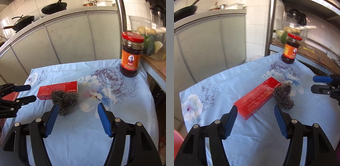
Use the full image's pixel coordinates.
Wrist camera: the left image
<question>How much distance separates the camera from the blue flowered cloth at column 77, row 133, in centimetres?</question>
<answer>15.2 cm</answer>
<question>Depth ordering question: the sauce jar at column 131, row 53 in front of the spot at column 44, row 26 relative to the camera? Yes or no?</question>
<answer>Yes</answer>
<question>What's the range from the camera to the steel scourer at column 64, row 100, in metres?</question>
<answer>0.181 m</answer>
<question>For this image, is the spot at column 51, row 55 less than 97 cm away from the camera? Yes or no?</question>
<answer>Yes</answer>
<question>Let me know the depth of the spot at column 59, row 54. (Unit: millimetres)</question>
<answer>723 mm</answer>
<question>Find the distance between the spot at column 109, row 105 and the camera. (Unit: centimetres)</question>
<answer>18.7 cm</answer>
